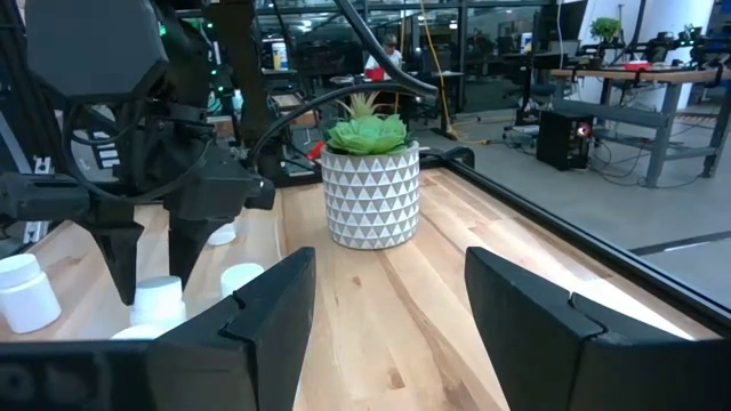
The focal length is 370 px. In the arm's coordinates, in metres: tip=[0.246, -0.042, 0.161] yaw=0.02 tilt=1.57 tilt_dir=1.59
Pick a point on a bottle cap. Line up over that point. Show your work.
Bottle cap: pixel (18, 266)
Where the gripper would land: below the picture
Gap right in the picture ~ -0.353 m
Gap up in the picture ~ 0.217 m
Picture right, in the arm's axes = (cos(yaw), sin(yaw)) = (cos(0.02), sin(0.02)) = (1.000, 0.020)
Picture up, in the arm's axes = (-sin(yaw), cos(yaw)) = (-0.020, 1.000)
Move = gap right * picture right + gap up * picture up = -0.353 * (1.000, 0.020) + 0.217 * (-0.020, 1.000) = (-0.357, 0.210) m
Target = tip + move = (0.246, -0.042) + (-0.357, 0.210) = (-0.111, 0.168) m
Distance to move = sqrt((-0.357)**2 + 0.210**2) = 0.414 m
Lined up before moving (within 0.02 m)? 0.414 >= 0.02, so no
